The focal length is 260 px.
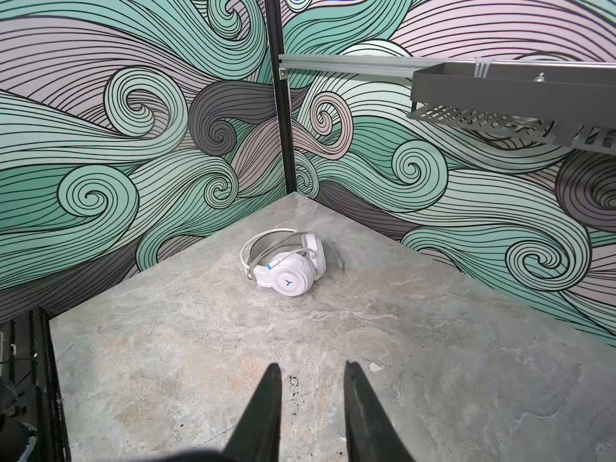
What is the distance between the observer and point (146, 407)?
425mm

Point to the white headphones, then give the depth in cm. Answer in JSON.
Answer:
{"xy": [288, 264], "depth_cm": 52.4}

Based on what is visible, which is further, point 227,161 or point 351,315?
point 227,161

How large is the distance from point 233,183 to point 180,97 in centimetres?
26.4

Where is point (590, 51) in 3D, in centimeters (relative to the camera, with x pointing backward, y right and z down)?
(-34.5, 38.6, -23.1)

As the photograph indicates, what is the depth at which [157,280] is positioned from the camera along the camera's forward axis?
642mm

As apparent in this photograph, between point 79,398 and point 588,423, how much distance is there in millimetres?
784

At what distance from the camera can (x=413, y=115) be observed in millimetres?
402

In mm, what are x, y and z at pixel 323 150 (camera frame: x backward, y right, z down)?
(-805, 49, -234)

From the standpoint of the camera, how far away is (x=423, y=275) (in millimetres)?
600

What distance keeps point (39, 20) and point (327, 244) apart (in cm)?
68.7

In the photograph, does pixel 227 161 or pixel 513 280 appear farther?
pixel 227 161

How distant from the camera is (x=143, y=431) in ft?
1.307

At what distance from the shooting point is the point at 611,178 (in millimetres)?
381

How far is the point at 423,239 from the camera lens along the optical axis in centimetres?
66.6

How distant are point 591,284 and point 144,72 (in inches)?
37.84

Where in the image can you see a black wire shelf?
(531,101)

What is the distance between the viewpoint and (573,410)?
377mm

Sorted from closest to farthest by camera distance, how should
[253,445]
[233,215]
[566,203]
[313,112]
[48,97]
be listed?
1. [253,445]
2. [566,203]
3. [48,97]
4. [313,112]
5. [233,215]
